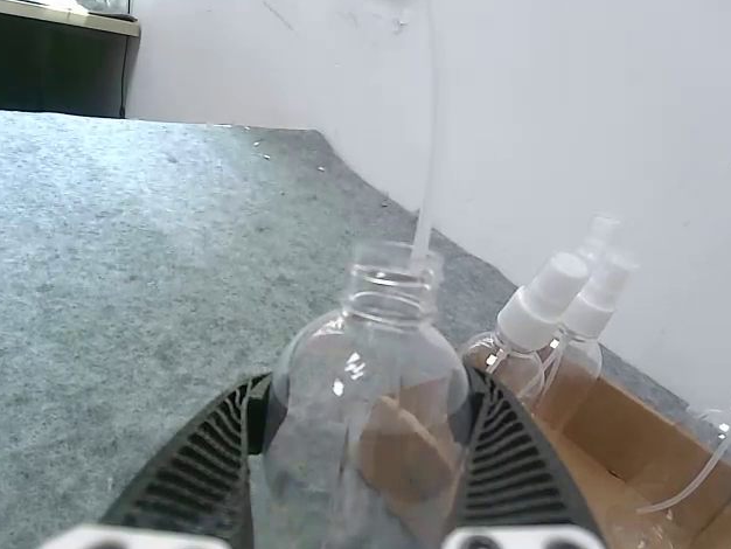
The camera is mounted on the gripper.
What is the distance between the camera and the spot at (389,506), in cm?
I'd estimate 10.9 cm.
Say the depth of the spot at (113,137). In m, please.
About 0.501 m from the camera.
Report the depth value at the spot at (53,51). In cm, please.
107.9 cm, roughly.
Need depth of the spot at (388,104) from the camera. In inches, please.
The depth is 24.5 in.
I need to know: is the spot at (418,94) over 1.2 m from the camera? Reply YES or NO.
NO
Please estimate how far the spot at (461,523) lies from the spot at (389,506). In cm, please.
Straight line: 2.9 cm.
